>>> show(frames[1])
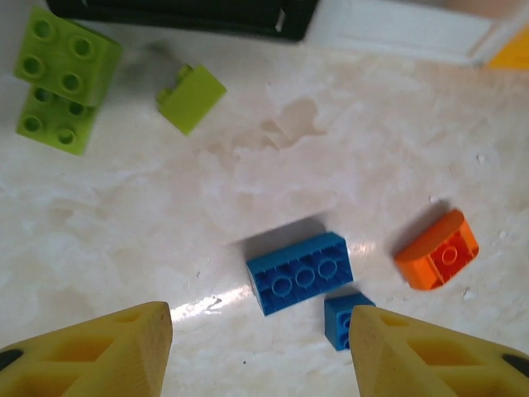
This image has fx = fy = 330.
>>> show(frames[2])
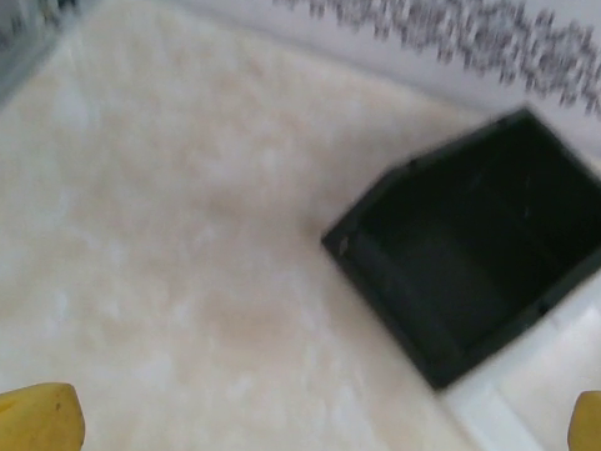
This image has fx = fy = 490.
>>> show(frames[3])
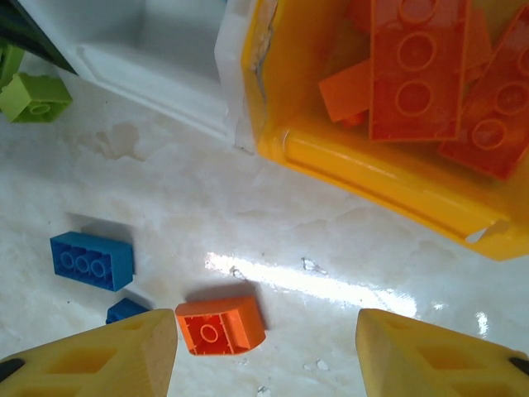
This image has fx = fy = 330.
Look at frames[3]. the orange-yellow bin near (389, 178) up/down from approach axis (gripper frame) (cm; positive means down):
-2.3
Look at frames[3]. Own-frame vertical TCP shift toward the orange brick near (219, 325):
down
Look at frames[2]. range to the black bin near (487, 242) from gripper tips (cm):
32.1
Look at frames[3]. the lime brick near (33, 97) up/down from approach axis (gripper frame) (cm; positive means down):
-4.2
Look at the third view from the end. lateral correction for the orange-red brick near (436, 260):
right
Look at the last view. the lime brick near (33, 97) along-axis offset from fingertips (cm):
15.7
